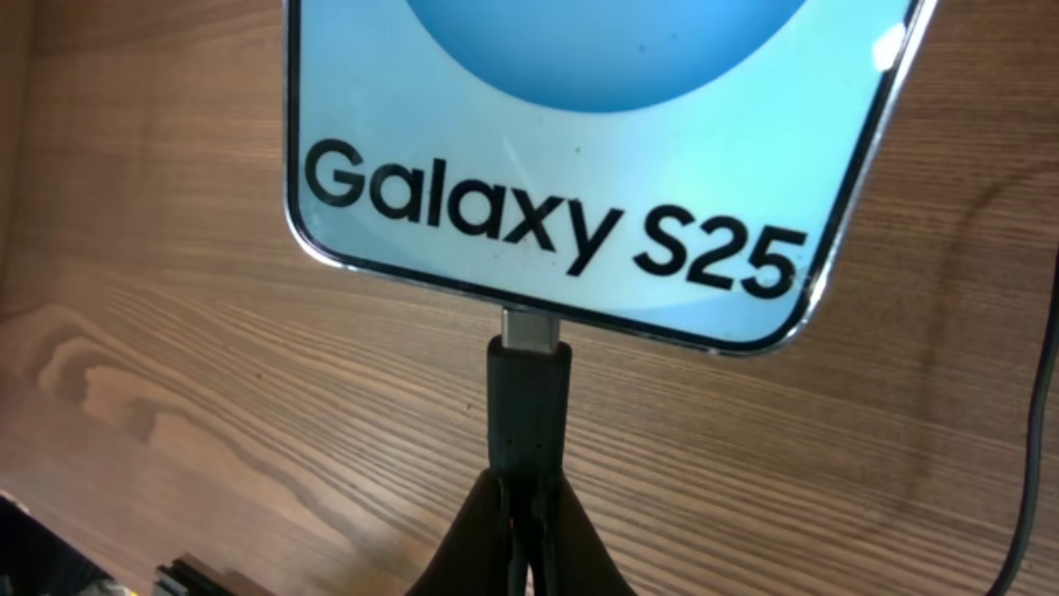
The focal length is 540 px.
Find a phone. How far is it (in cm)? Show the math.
Pixel: (583, 159)
Opposite edges: (287, 177), (864, 177)
Size in the image = 864 − 287 = 577 px
Physical size ≈ 6.9 cm
Depth = focal length × physical size ÷ size in the image = 540 × 6.9 ÷ 577 = 6.5 cm
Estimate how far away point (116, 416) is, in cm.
52.5
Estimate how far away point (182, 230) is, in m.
0.488
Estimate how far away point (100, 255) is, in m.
0.550
